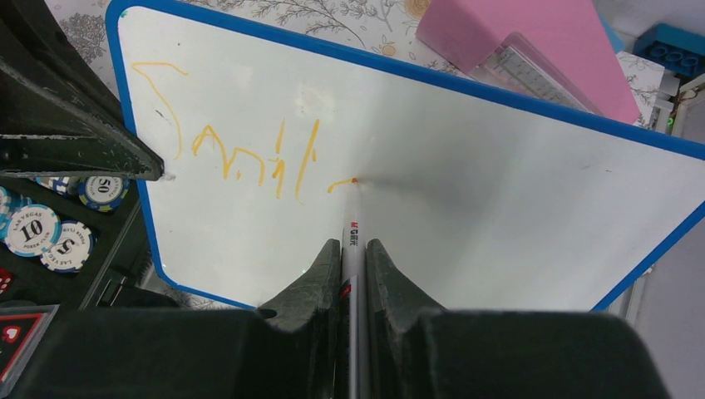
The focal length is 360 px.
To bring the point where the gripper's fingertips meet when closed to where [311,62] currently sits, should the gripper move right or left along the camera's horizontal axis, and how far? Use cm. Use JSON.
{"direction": "left", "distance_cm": 1.9}

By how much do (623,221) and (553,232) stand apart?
3.3cm

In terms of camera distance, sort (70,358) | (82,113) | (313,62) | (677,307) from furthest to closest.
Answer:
(677,307) > (82,113) > (313,62) > (70,358)

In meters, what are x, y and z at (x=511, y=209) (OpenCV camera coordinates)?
(0.081, 0.003, 0.186)

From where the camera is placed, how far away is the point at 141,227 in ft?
0.937

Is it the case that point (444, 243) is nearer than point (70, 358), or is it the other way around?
point (70, 358)

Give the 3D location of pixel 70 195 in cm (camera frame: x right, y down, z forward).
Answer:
(-22.2, -0.6, 27.6)

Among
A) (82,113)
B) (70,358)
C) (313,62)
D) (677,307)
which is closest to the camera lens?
(70,358)

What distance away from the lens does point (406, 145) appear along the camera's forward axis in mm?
174

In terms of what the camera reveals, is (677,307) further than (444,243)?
Yes

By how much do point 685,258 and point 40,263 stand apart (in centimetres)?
56.4

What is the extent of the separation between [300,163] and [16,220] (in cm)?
24.3

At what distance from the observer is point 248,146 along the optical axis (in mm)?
191

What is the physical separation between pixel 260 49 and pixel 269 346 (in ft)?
0.479

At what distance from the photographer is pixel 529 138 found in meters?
0.162

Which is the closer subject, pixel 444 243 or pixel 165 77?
pixel 165 77

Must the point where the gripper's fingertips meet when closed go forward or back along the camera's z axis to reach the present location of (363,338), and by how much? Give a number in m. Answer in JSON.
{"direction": "back", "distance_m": 0.054}

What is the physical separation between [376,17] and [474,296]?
289mm

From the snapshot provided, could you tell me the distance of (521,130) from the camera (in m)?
0.160

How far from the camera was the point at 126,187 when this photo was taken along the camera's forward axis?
280 mm

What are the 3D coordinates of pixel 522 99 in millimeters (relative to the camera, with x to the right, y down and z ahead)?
(71, -45, 153)

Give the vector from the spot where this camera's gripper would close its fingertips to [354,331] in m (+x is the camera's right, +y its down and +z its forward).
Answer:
(0.000, 0.016, -0.054)

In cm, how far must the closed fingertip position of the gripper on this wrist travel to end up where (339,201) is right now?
5.8

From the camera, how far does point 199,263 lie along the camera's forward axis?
26.2 centimetres

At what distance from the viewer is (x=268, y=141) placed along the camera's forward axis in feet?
0.612

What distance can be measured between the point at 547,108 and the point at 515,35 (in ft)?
0.530

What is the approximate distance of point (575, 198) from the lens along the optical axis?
0.578ft
